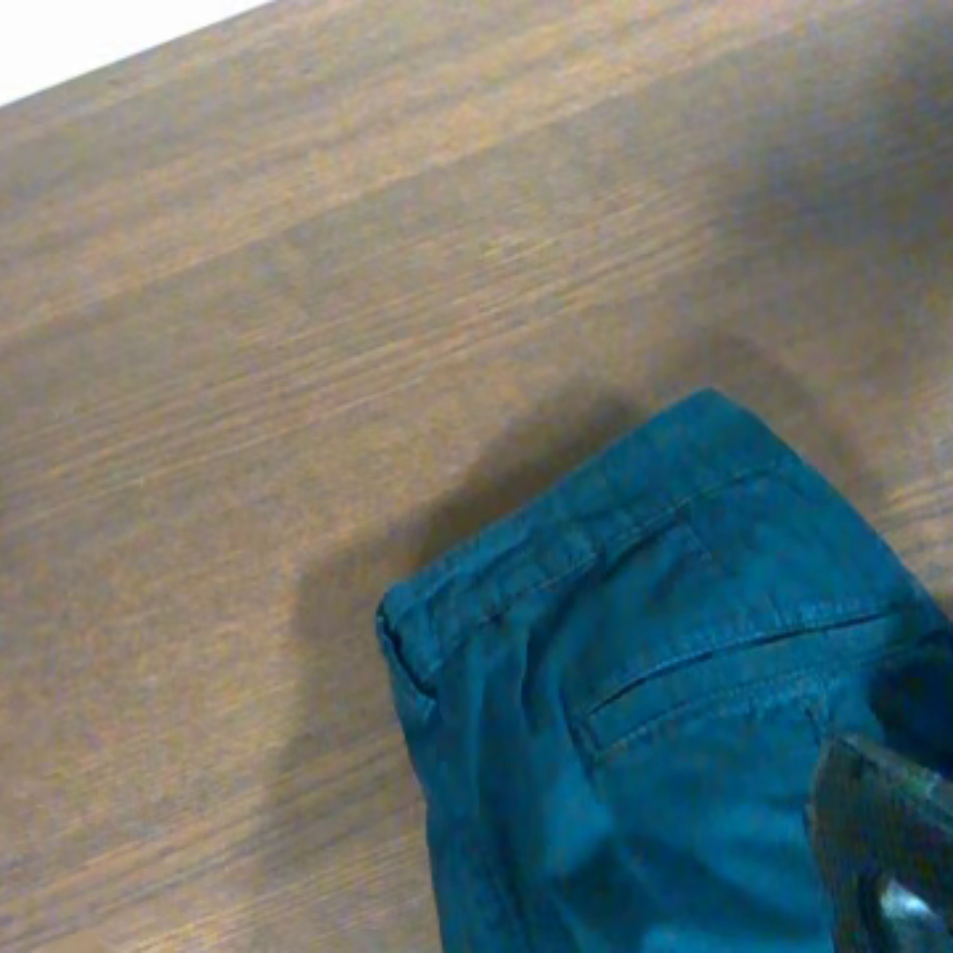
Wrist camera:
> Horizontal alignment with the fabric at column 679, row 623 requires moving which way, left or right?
Right.
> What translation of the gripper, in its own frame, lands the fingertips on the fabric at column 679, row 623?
Right: 0.097 m; down: 0.103 m; forward: 0.173 m.
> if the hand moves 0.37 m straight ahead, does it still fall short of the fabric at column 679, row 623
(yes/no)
No.
